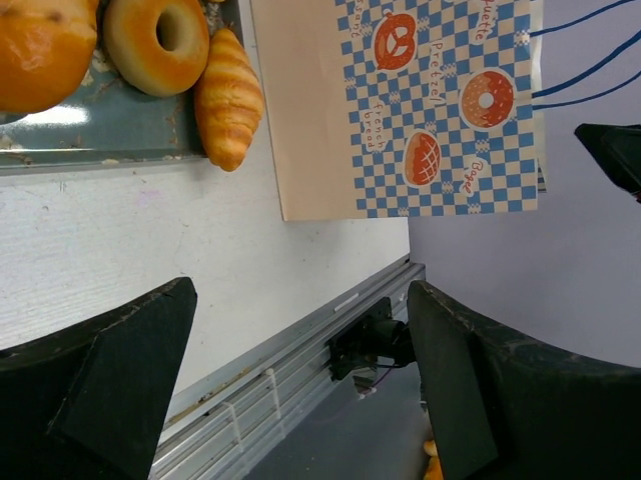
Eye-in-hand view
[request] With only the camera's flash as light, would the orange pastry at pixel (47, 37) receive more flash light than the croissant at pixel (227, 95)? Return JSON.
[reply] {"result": "yes"}
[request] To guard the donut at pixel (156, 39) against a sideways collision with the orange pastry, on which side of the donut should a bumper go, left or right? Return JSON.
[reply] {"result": "left"}
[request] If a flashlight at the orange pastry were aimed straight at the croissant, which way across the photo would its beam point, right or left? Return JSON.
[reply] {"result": "right"}
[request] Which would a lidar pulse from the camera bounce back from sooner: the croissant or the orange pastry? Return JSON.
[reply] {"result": "the orange pastry"}
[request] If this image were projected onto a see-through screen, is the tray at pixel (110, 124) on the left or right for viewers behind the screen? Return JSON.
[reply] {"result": "right"}
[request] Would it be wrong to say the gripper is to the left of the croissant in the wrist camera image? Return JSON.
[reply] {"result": "yes"}
